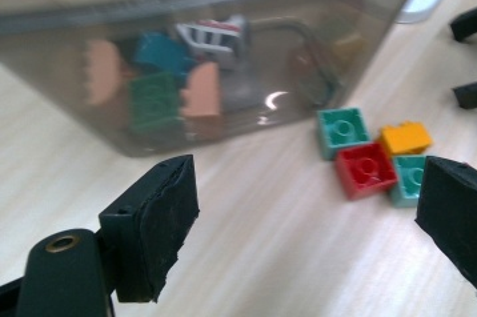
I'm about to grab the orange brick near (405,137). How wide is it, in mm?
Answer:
35 mm.
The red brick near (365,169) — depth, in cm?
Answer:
20.7 cm.
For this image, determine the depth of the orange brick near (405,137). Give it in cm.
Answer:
20.1 cm.
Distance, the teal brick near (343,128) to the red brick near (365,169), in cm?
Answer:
3.6 cm.
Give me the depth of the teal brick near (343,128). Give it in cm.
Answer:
21.9 cm.
